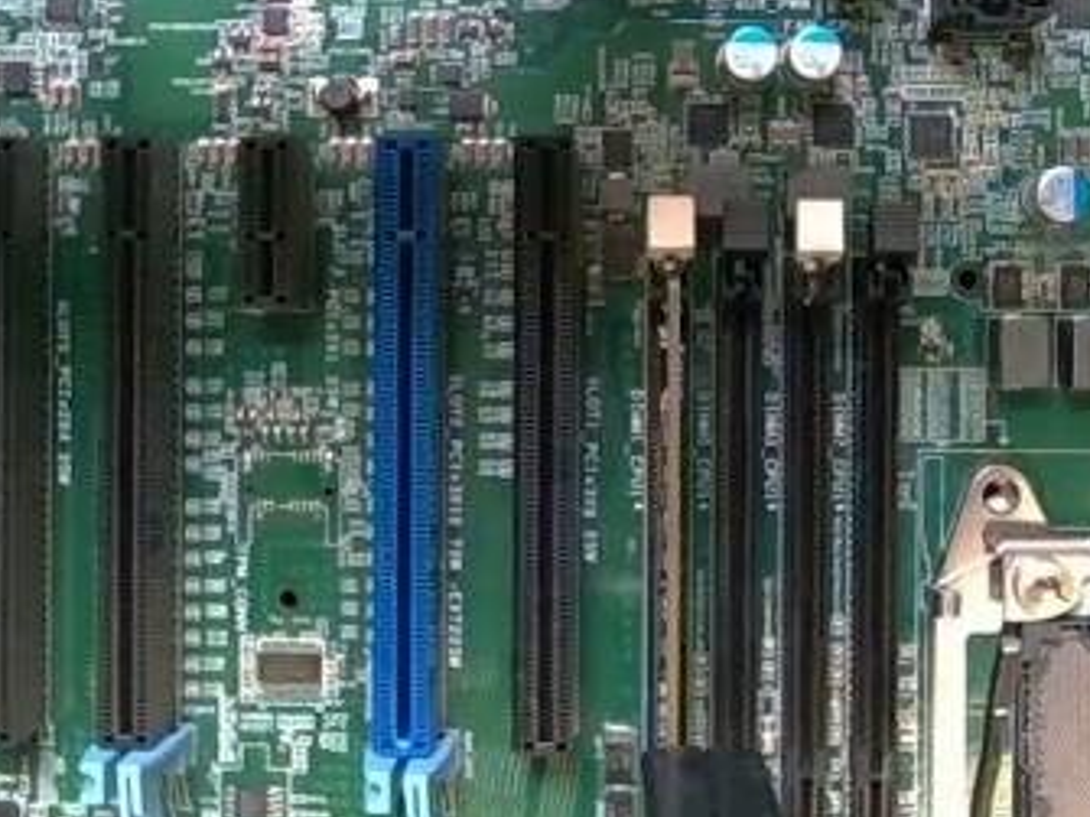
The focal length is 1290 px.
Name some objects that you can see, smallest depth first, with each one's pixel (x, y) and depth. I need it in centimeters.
- cylindrical capacitor: [749, 53], 18.6 cm
- black expansion slot: [548, 222], 18.7 cm
- black expansion slot: [138, 694], 18.7 cm

